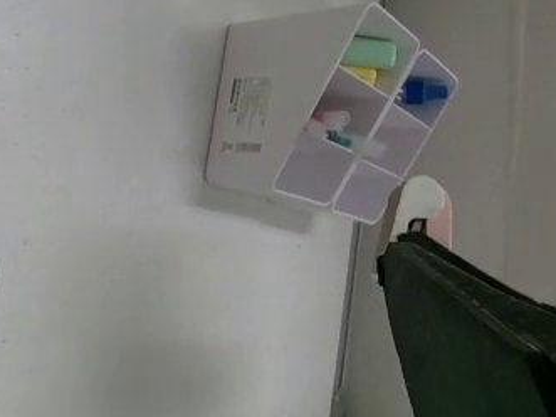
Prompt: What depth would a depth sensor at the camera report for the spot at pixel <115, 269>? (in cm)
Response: 48

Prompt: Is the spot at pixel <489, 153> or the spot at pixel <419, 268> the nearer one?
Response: spot at pixel <419, 268>

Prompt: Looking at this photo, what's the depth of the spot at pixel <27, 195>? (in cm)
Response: 41

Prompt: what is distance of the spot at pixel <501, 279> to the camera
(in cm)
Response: 78

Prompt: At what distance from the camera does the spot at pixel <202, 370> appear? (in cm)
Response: 57

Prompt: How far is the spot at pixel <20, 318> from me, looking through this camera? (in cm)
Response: 41

